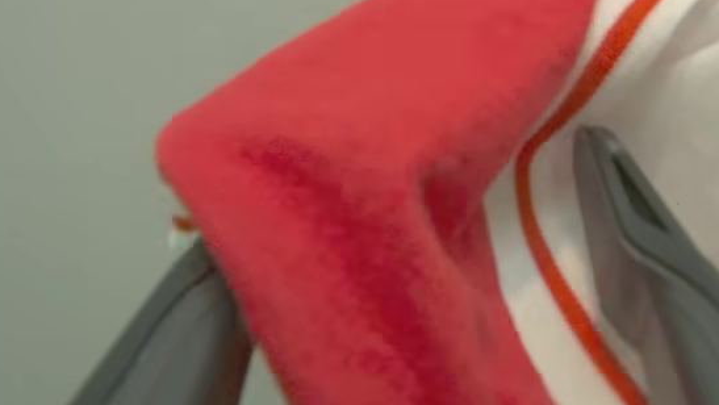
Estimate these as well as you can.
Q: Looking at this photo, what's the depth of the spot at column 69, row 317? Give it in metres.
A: 0.551 m.
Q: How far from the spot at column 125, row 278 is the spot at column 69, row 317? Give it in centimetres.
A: 5.0 cm.
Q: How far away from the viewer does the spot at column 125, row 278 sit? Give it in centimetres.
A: 56.5 cm.
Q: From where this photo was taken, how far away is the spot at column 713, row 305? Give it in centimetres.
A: 6.9 cm.
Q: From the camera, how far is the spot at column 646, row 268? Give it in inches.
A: 3.0 in.
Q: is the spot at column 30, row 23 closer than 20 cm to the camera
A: Nope.
